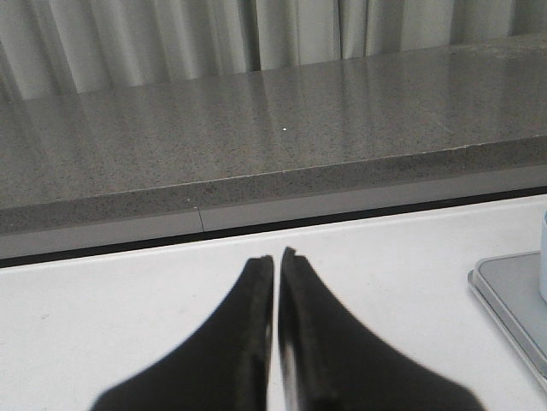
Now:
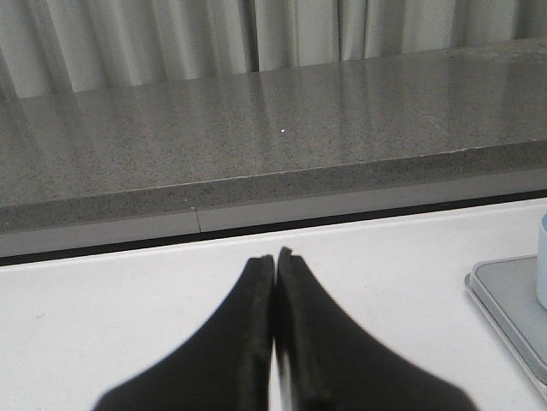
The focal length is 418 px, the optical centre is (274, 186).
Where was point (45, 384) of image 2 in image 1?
[51, 384]
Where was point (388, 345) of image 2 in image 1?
[391, 342]
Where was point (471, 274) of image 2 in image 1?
[474, 271]
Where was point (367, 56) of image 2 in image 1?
[368, 54]
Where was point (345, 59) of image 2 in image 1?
[346, 57]
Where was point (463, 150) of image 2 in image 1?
[465, 146]
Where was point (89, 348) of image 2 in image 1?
[94, 347]
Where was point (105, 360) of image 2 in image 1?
[110, 359]
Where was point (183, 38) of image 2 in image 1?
[184, 38]
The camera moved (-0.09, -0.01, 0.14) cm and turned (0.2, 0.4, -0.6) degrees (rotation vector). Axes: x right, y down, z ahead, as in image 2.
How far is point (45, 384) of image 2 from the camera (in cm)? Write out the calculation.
Same point in image 1: (51, 384)
Lens distortion: small
Corrected for the turn = (51, 384) rotated by (-0.2, -0.4, 0.6) degrees = (45, 384)
Disparity in x = 45 - 45 = 0 px, too small to triangulate
Estimated depth: about 41.6 cm
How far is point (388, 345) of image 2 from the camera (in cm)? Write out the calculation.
Same point in image 1: (391, 342)
Lens distortion: small
Corrected for the turn = (391, 342) rotated by (-0.2, -0.4, 0.6) degrees = (386, 345)
Disparity in x = 386 - 388 = -2 px, too small to triangulate
Estimated depth: about 41.7 cm
